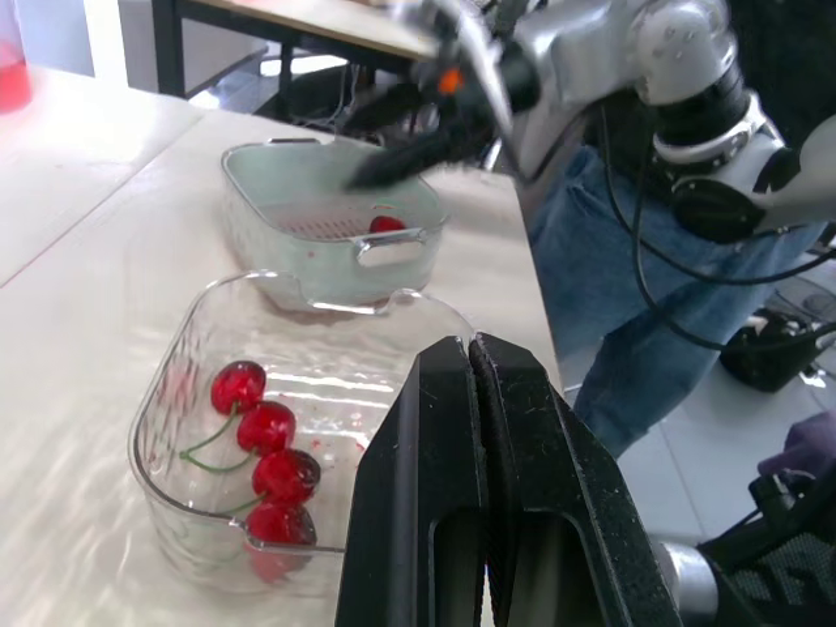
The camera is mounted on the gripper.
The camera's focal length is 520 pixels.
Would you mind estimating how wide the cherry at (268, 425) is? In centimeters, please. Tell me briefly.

2.8 cm

